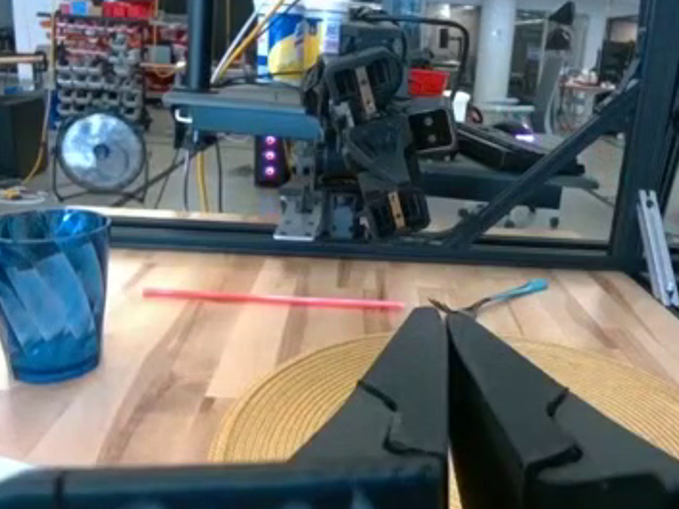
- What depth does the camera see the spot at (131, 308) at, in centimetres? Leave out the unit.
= 51
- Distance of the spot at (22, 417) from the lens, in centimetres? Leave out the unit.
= 38
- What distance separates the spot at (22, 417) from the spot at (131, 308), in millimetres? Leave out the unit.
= 137
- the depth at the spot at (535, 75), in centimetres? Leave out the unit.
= 340
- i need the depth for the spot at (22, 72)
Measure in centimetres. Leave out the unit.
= 407
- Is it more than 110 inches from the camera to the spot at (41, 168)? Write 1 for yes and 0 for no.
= 1
